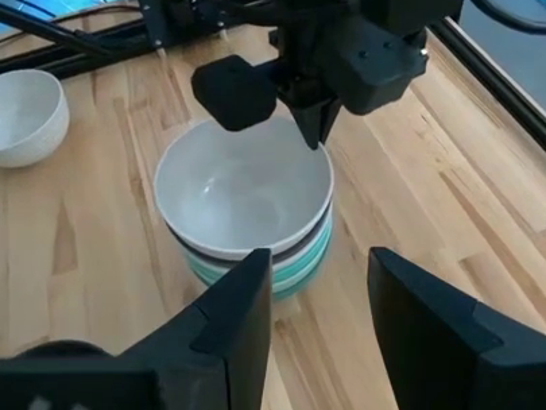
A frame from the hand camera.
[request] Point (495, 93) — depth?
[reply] 60.7 cm
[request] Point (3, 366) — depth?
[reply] 3.6 cm
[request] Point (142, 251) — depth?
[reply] 53.5 cm
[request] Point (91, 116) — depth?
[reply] 66.8 cm
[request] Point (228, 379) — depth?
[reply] 6.0 cm
